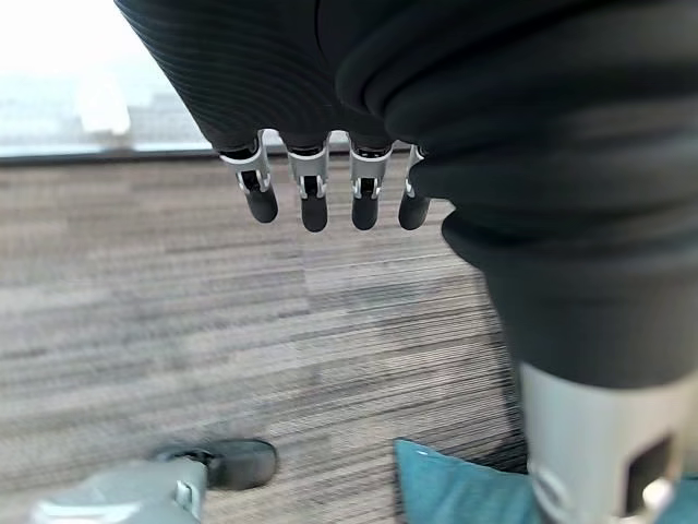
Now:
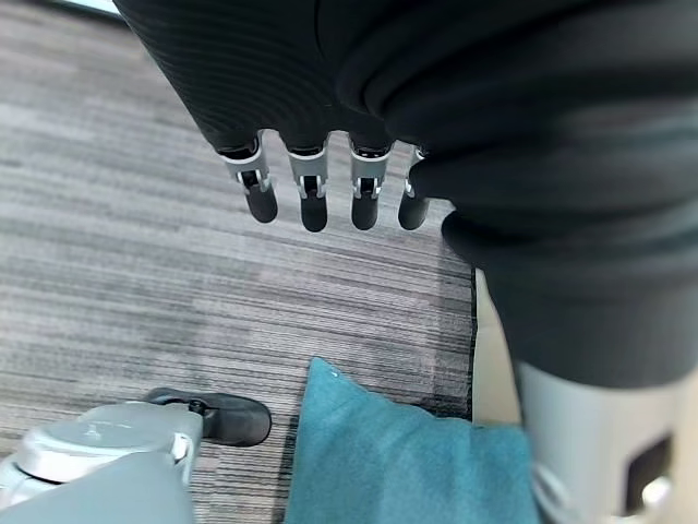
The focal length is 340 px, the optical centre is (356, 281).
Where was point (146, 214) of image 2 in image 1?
[187, 355]
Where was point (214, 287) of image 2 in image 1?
[279, 405]
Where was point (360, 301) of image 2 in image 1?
[419, 367]
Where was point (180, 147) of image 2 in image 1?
[194, 272]
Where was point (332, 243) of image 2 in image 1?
[373, 318]
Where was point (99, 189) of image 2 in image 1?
[131, 346]
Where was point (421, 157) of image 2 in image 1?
on the gripper
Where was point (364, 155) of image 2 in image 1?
on the gripper
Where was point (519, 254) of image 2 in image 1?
on the gripper
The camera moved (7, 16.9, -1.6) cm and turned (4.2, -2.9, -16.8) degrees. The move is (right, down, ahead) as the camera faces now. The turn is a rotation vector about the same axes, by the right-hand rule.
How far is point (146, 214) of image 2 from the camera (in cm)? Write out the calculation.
Same point in image 1: (187, 355)
Lens distortion: small
Without the rotation = (187, 355) rotated by (-4.2, 2.9, 16.8) degrees = (188, 330)
Disparity in y = 330 − 214 = 116 px
Pixels from centre = 330 − 281 = 49 px
Depth = (focal length × move down − pixels from centre × move ahead) / disparity = (340 × 16.9 − 49 × (-1.6)) / 116 = (5746 − (-78.4)) / 116 = 5824.4 / 116 = 50.2 cm
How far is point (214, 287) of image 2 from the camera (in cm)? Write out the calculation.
Same point in image 1: (279, 405)
Lens distortion: small
Without the rotation = (279, 405) rotated by (-4.2, 2.9, 16.8) degrees = (258, 406)
Disparity in y = 406 − 287 = 119 px
Pixels from centre = 406 − 281 = 125 px
Depth = (focal length × move down − pixels from centre × move ahead) / disparity = (340 × 16.9 − 125 × (-1.6)) / 119 = (5746 − (-200)) / 119 = 5946 / 119 = 50.0 cm
